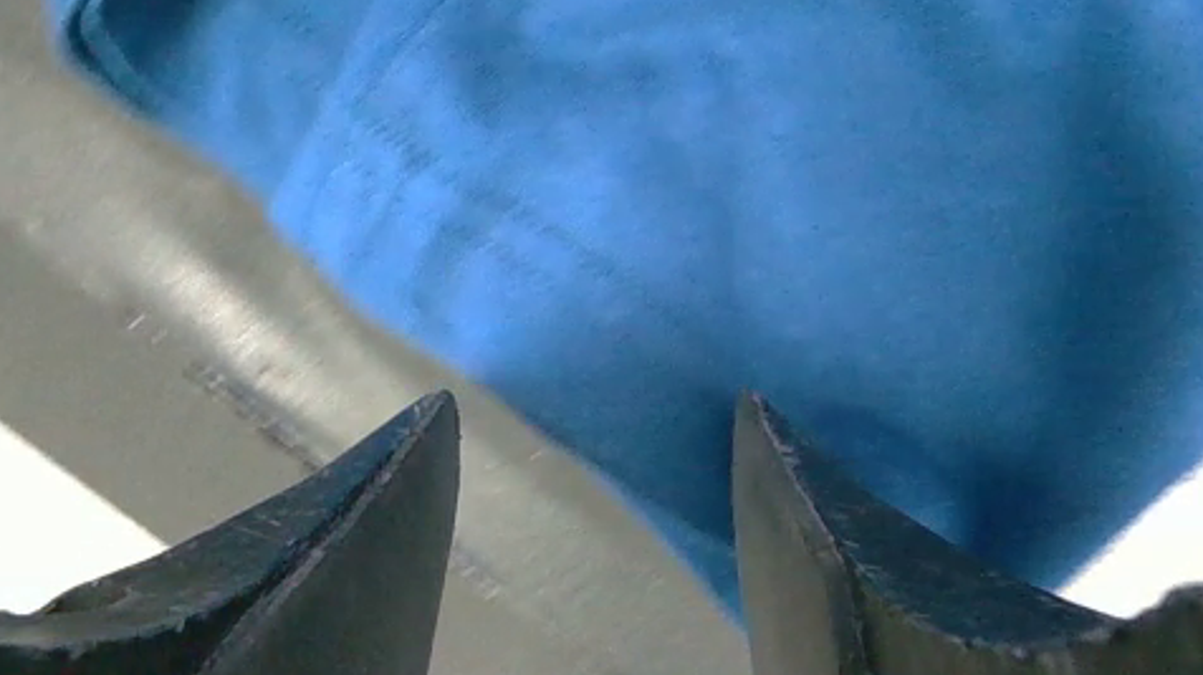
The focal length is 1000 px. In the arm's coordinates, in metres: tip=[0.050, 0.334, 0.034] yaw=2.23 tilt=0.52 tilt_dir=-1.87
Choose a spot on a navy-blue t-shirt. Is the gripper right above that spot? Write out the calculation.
Navy-blue t-shirt: pixel (918, 69)
Where the gripper would land: (600, 408)
Error right in the picture ~ 0.040 m
Error up in the picture ~ 0.051 m
Picture right, in the arm's axes = (cos(yaw), sin(yaw)) = (cos(2.23), sin(2.23)) = (-0.612, 0.790)
Picture up, in the arm's axes = (-sin(yaw), cos(yaw)) = (-0.790, -0.612)
Move = error right * picture right + error up * picture up = 0.040 * (-0.612, 0.790) + 0.051 * (-0.790, -0.612) = (-0.065, 0.000) m
New position = tip + move = (0.050, 0.334) + (-0.065, 0.000) = (-0.015, 0.334) m
Distance to move = sqrt((-0.065)**2 + 0.000**2) = 0.065 m
Lined up (within 0.02 m)? 0.065 >= 0.02, so no
